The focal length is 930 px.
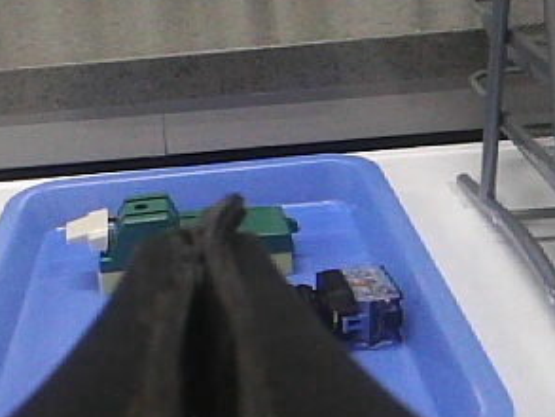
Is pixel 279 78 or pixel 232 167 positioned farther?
pixel 279 78

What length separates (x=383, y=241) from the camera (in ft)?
1.899

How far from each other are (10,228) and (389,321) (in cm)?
26.0

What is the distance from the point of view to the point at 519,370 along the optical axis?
1.605ft

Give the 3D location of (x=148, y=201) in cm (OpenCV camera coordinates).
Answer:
(-8.0, -0.4, 57.8)

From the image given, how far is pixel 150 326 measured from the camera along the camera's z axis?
94mm

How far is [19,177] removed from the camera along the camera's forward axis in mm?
761

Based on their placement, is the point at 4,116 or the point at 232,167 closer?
the point at 232,167

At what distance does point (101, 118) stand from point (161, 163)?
6.4cm

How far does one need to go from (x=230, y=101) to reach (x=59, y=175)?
0.516 feet

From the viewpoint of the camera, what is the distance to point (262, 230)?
1.885 feet

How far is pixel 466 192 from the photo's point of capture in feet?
2.188

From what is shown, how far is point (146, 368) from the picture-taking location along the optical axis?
0.283ft

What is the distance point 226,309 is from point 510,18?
0.509 meters

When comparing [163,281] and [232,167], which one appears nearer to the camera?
[163,281]

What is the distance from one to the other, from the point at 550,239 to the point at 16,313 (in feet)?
1.065

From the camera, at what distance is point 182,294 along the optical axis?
10.3cm

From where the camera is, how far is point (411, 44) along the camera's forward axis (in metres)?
0.728

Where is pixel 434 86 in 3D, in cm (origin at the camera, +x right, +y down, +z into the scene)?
(12.5, -9.8, 75.0)

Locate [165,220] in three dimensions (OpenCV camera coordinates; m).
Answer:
(-0.067, 0.008, 0.557)

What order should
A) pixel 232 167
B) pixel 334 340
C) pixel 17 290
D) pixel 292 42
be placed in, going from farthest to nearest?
pixel 292 42
pixel 232 167
pixel 17 290
pixel 334 340

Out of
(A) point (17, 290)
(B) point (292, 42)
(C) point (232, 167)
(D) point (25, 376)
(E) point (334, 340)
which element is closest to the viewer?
(E) point (334, 340)

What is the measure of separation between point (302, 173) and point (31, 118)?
0.763ft
